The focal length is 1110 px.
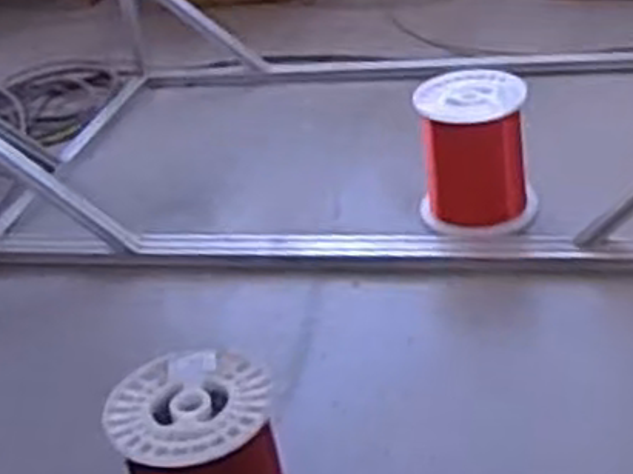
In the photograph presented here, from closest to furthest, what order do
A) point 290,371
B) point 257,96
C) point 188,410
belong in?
point 188,410
point 290,371
point 257,96

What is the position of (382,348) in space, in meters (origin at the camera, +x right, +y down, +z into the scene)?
(0.101, 0.169, 1.689)

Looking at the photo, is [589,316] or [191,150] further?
[191,150]

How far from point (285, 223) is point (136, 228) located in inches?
10.99

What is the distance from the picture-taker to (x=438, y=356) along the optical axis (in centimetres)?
168.0

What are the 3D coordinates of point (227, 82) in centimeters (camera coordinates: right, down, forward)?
(-21.4, -37.2, 265.3)

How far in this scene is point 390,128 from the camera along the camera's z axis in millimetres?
2402

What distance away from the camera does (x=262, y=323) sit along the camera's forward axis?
5.739ft

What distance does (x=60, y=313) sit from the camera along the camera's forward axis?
1.912 m

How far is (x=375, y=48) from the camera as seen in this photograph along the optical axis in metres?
2.734

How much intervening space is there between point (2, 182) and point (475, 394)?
1.030 meters

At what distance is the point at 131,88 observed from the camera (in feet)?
8.790

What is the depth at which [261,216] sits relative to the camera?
2.132 metres

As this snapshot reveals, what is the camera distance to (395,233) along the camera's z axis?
2.029 meters

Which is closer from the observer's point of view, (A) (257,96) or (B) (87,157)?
(B) (87,157)

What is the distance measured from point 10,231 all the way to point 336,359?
0.785 m

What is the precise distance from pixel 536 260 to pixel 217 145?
87.4 cm

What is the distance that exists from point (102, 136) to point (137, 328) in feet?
2.472

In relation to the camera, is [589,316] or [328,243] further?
[328,243]

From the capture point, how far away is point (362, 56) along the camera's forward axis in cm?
270.2

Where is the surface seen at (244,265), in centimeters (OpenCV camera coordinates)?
(-12.4, 4.8, 191.0)

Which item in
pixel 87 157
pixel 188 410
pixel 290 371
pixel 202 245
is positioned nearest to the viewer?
pixel 188 410

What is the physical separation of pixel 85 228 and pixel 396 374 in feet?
2.315
